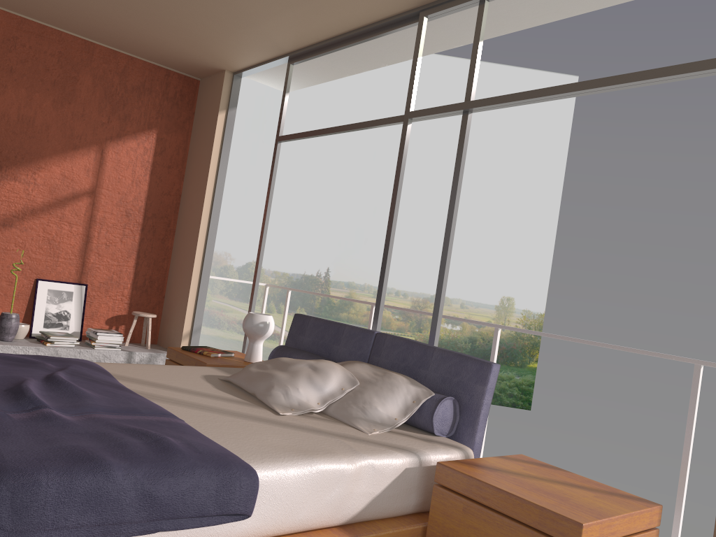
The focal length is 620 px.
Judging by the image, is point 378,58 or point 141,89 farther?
point 141,89

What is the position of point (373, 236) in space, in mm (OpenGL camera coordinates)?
(562, 1189, -23182)

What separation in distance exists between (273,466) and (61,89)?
16.7 ft

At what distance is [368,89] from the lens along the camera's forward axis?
23344 mm

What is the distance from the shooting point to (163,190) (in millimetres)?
6526

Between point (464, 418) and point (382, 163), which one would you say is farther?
point (382, 163)

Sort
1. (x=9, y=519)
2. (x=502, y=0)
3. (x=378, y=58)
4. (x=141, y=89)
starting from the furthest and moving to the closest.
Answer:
(x=141, y=89) → (x=378, y=58) → (x=502, y=0) → (x=9, y=519)

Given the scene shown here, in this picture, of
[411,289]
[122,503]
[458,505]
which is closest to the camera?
[122,503]

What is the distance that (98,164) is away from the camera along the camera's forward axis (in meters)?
6.09

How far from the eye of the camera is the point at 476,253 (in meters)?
23.2

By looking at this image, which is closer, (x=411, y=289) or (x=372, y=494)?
(x=372, y=494)

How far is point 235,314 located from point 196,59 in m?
17.7

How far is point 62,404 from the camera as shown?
89.7 inches

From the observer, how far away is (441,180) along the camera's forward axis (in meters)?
23.3

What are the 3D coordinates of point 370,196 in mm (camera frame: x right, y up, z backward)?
(484, 2683, -23215)

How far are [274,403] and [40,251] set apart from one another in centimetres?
398

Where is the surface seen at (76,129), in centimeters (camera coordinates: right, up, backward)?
(-270, 133, -594)

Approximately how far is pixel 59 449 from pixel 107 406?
1.99ft

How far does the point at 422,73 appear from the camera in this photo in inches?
921

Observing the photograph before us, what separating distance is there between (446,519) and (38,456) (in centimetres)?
144

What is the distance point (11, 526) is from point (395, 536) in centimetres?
134

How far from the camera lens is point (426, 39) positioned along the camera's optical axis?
4779 mm

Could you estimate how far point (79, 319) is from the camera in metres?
6.01
